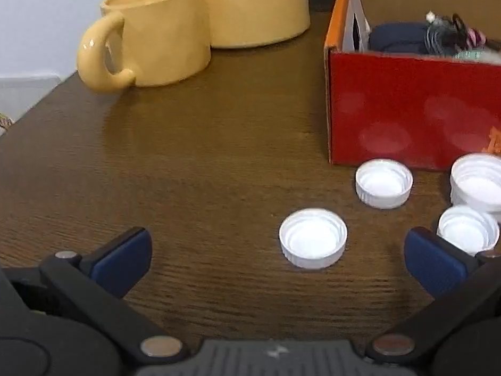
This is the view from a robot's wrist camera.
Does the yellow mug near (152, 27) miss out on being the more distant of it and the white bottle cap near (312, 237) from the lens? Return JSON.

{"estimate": "no"}

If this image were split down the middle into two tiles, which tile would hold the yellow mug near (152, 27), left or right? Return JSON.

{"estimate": "left"}

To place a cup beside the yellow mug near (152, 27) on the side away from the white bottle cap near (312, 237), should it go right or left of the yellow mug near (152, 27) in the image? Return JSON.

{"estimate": "left"}

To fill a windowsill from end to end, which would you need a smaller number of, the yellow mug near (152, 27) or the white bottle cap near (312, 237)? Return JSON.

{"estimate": "the yellow mug"}

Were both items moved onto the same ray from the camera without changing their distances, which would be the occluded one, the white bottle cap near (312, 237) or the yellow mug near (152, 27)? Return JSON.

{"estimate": "the yellow mug"}

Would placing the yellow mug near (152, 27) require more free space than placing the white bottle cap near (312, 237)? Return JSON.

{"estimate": "yes"}

